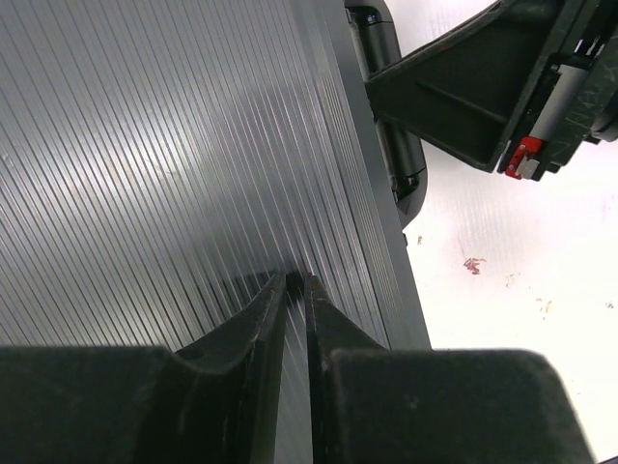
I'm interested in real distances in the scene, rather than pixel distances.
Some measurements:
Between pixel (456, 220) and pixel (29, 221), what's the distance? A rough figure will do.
roughly 246mm

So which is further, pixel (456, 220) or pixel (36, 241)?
pixel (456, 220)

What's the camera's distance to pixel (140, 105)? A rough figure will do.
roughly 131mm

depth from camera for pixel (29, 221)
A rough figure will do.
roughly 132mm

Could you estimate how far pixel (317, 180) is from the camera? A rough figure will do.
roughly 147mm

